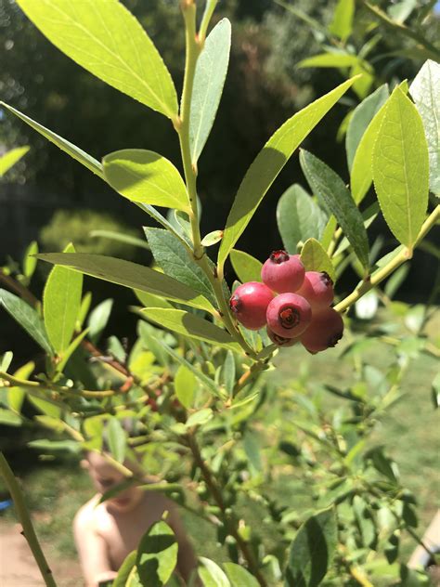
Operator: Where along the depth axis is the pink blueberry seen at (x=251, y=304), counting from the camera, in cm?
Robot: approximately 25 cm
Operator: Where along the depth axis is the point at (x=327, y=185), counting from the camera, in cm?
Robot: approximately 27 cm
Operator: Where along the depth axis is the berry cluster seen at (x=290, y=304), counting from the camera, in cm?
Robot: approximately 24 cm
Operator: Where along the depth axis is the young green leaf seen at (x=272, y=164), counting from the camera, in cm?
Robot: approximately 24 cm
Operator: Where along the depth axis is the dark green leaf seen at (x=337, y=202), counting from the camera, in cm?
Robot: approximately 27 cm
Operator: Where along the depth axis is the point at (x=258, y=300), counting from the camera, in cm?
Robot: approximately 26 cm
